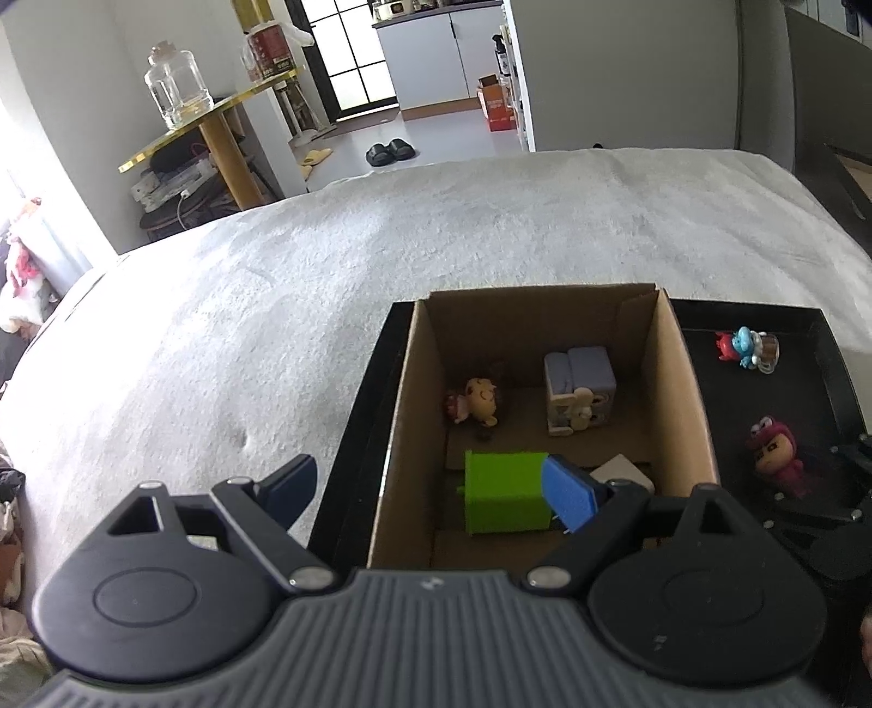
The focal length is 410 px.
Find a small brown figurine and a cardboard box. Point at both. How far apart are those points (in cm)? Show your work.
Small brown figurine: pixel (477, 402), depth ≈ 26.7 cm
Cardboard box: pixel (464, 330), depth ≈ 26.6 cm
Gap in the image plane ≈ 4.8 cm
Depth gap = 26.7 - 26.6 = 0.1 cm
Straight-line distance = √(gap in the image plane² + depth gap²) = √(4.8² + 0.1²) = 4.8 cm
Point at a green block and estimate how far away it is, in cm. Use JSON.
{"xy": [504, 485], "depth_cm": 21.1}
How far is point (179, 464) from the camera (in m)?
0.35
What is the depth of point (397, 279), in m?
0.46
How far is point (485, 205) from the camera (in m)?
0.54
